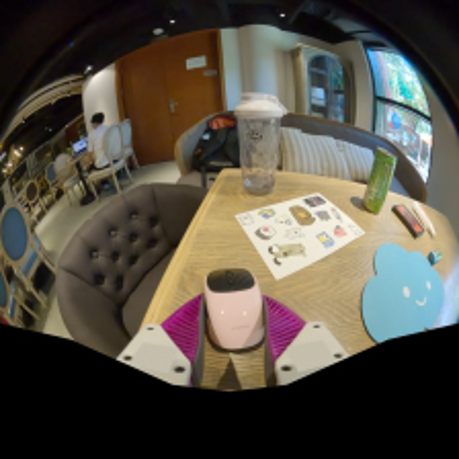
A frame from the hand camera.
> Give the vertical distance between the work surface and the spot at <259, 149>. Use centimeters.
10.7
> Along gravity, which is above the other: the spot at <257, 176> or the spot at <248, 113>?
spot at <248, 113>
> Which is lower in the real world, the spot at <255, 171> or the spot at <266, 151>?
spot at <255, 171>
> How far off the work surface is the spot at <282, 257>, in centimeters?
0.0
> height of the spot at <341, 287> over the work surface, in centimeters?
0.0
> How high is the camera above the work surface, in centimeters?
20.8
